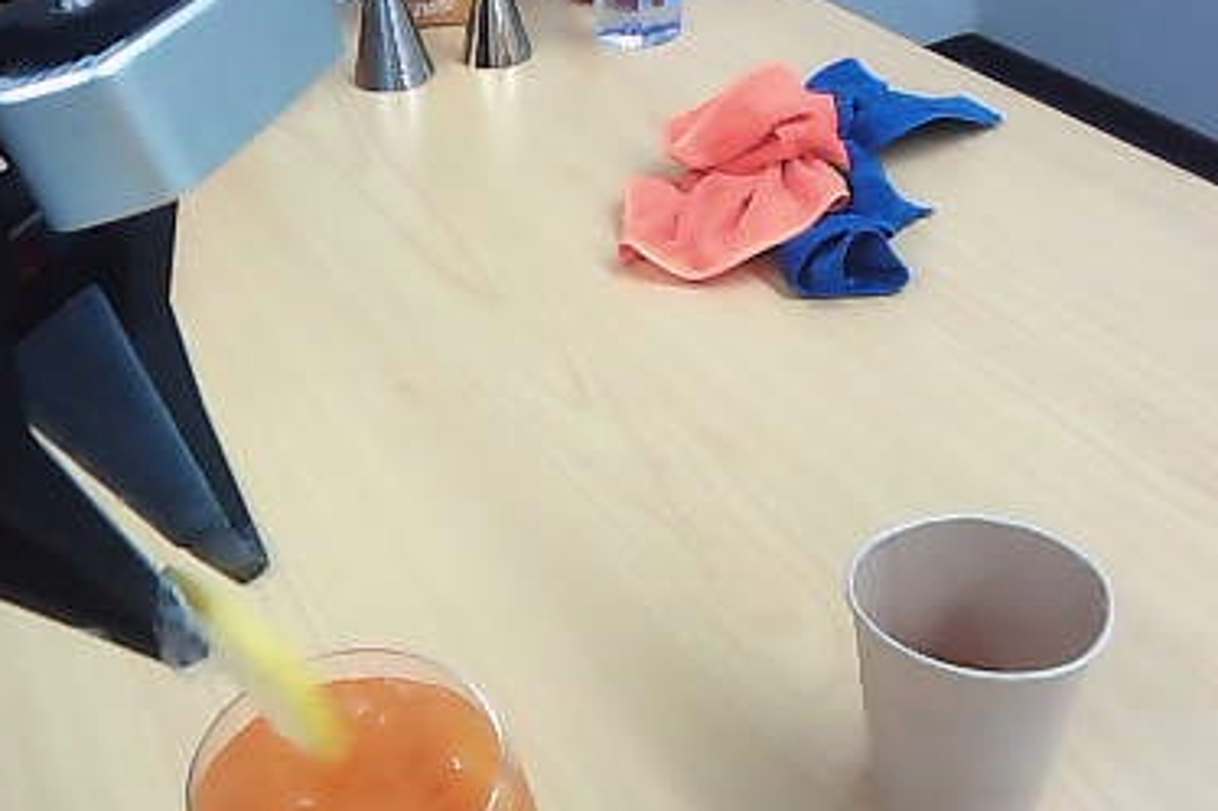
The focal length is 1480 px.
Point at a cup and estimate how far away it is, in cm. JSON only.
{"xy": [981, 613], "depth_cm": 49.2}
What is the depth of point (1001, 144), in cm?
87.2
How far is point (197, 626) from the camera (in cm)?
29.5
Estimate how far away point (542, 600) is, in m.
0.614
